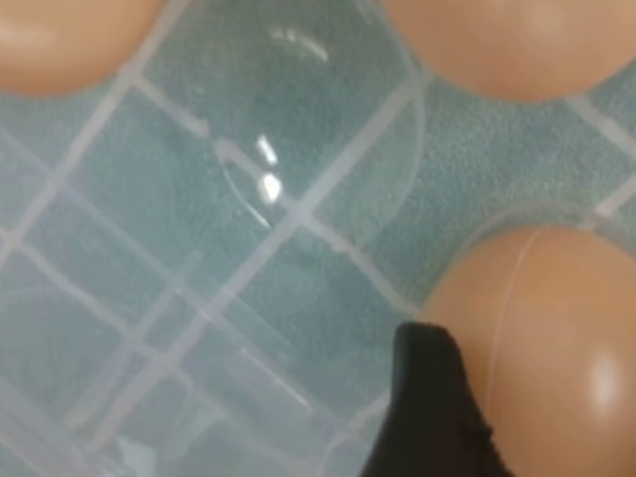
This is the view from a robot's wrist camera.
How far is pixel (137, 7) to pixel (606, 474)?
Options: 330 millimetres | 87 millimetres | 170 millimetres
87 millimetres
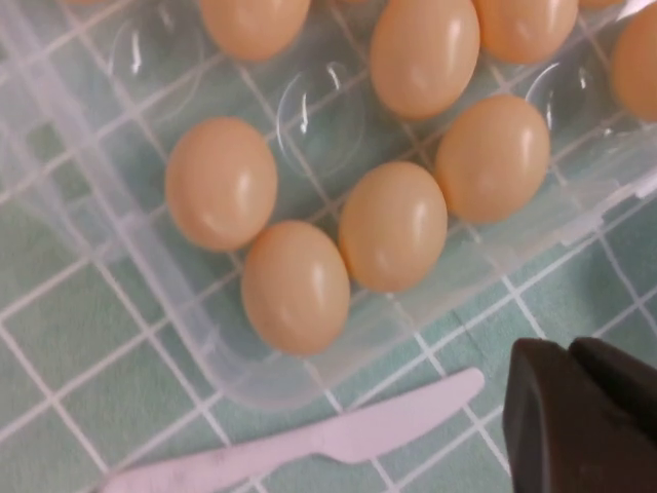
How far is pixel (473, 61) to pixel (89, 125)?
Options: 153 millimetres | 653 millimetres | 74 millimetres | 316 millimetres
153 millimetres
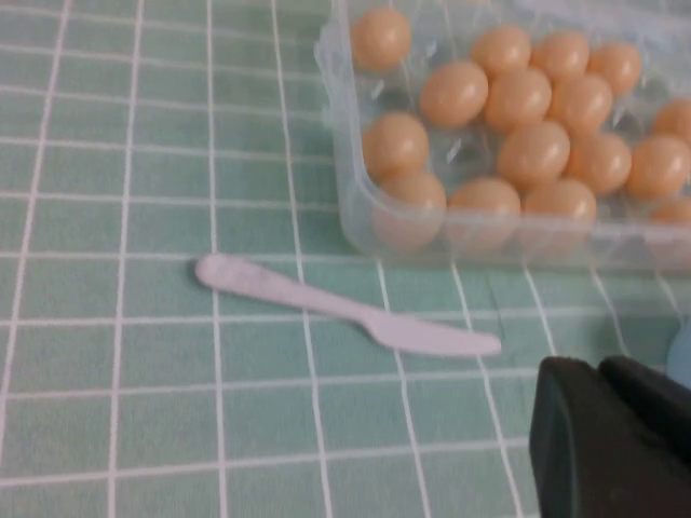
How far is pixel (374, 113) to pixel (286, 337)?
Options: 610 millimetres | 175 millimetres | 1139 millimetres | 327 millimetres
175 millimetres
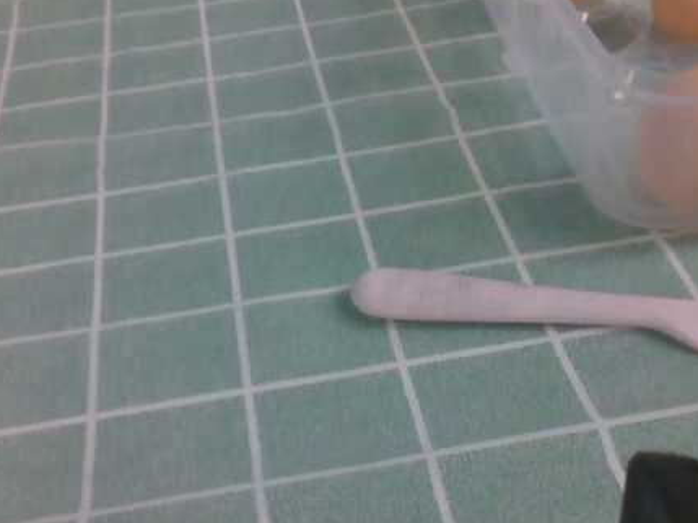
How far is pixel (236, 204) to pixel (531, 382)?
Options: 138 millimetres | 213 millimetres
138 millimetres
